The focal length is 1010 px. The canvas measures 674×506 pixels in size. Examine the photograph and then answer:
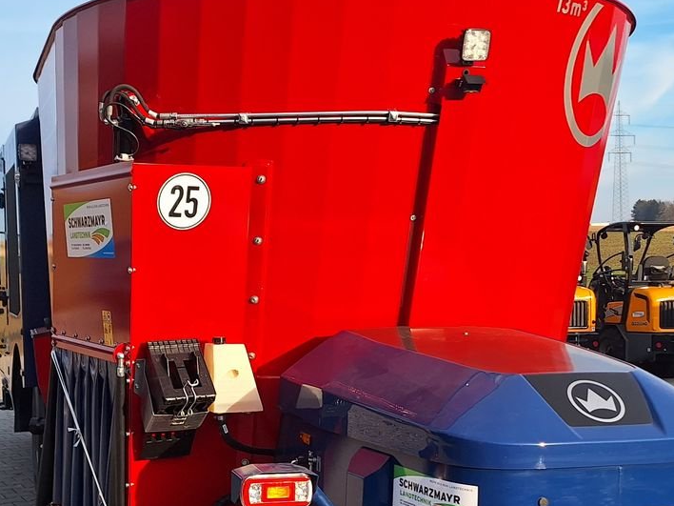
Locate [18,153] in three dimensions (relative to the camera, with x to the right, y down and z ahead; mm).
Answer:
(-2357, -733, 7420)

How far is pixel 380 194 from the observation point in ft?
14.8

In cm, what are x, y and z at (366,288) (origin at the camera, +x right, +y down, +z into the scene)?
(13, 16, 459)

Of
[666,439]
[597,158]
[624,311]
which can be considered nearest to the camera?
[666,439]

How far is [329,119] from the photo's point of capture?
4.39 metres

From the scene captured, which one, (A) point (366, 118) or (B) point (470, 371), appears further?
(A) point (366, 118)

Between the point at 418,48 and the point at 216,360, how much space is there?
5.15ft

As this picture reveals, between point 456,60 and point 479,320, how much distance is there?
120cm

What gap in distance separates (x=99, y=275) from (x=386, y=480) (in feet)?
5.65

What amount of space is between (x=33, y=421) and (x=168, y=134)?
3.94 meters

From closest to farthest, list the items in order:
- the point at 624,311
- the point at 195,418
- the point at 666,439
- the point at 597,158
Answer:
1. the point at 666,439
2. the point at 195,418
3. the point at 597,158
4. the point at 624,311

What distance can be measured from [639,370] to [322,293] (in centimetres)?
139

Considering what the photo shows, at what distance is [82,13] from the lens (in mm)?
4886

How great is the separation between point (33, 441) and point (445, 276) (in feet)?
16.0

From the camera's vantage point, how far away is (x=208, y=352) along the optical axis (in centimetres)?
434

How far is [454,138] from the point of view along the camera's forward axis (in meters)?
4.52

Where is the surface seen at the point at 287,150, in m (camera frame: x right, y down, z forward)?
(-0.22, -0.44, 4.41)

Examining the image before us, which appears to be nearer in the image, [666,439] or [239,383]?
[666,439]

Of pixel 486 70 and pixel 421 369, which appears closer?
pixel 421 369

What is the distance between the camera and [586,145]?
493 cm

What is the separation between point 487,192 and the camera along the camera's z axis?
15.3 ft

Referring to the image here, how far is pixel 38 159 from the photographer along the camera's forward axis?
741 cm

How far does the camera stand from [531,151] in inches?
185
